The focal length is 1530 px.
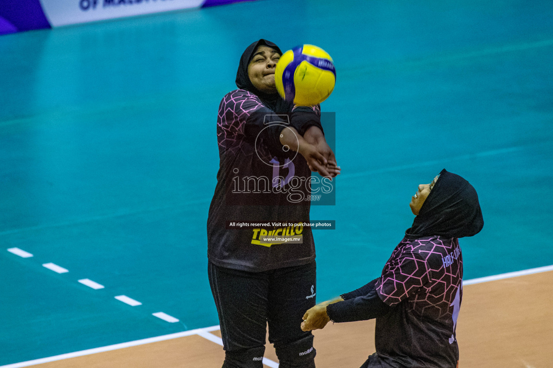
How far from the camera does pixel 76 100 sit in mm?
24878

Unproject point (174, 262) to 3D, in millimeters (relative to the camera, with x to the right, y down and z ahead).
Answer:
(-1007, 775, 15084)

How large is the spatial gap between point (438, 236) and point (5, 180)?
11.4 meters

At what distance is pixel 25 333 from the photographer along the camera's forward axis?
13.1 meters

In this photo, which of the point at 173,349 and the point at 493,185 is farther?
the point at 493,185

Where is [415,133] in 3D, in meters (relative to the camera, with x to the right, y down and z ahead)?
(1.91, -0.69, 20.96)

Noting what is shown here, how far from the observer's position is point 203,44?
2971 centimetres

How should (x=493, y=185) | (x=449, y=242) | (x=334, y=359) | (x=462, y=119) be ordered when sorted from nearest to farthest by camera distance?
(x=449, y=242)
(x=334, y=359)
(x=493, y=185)
(x=462, y=119)

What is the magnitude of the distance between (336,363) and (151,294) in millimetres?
2748

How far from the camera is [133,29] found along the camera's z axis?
32.6m

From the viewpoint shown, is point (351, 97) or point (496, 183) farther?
point (351, 97)

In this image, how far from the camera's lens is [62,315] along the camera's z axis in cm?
1356

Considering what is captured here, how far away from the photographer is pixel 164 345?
12570mm

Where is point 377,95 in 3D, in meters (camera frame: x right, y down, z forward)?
(1.57, -1.37, 23.80)

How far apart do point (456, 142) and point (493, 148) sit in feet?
1.89

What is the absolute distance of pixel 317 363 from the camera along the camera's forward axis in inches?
469

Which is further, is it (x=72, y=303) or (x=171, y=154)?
(x=171, y=154)

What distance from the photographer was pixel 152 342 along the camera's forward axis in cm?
1266

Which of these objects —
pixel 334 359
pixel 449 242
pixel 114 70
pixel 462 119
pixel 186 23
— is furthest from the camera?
pixel 186 23

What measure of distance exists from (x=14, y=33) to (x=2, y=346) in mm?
20765

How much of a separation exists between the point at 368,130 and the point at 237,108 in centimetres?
1289

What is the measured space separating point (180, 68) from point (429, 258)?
62.3ft

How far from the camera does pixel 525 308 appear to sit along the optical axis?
13195mm
